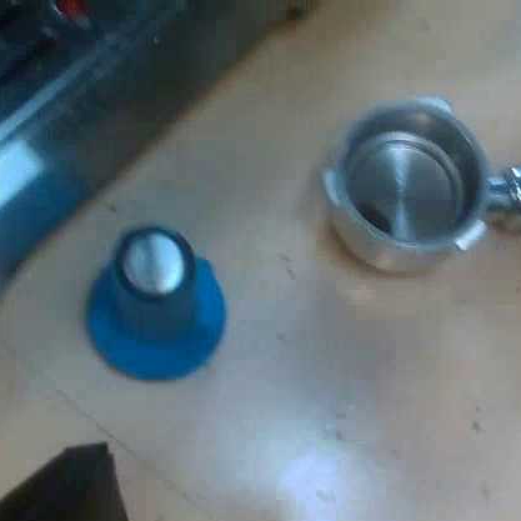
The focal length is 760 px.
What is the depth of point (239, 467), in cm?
28.5
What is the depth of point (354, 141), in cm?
28.7
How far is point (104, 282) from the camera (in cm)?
28.4
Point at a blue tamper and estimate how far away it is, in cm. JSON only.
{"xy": [156, 315], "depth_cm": 23.8}
